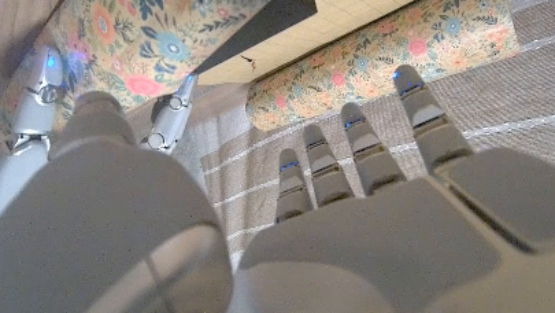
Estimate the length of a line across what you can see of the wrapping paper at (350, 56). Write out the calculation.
Actual size ~ 43.6 cm
Edges: (250, 88), (508, 8)
Size in pixels = sqrt((508 - 250)**2 + (88 - 8)**2) = 270 px
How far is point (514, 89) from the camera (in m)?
0.494
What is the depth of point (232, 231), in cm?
105.1
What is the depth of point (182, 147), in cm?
112.7
